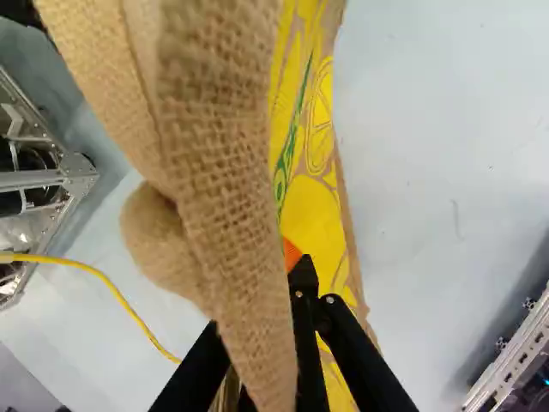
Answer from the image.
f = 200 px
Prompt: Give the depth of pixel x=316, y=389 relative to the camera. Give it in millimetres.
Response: 82 millimetres from the camera.

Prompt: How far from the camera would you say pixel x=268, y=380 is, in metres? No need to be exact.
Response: That's 0.08 metres.

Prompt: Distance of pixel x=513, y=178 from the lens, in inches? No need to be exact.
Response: That's 14 inches.

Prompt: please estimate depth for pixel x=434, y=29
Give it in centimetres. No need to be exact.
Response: It's 32 centimetres away.

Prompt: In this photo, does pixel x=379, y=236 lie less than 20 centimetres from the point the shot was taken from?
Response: nope

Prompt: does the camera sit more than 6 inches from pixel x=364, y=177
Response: yep

